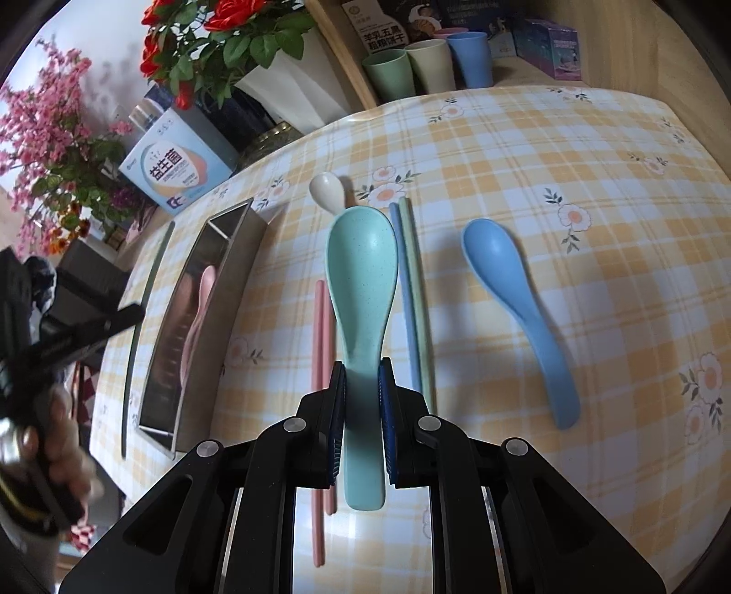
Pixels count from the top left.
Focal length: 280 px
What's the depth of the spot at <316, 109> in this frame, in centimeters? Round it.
36 cm.
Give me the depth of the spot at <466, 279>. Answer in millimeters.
190 mm.
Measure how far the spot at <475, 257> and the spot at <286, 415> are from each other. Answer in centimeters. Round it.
18 cm.
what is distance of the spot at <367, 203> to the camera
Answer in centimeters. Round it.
27 cm.
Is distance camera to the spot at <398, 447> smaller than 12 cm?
Yes.
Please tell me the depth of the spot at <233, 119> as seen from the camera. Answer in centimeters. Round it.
54 cm.
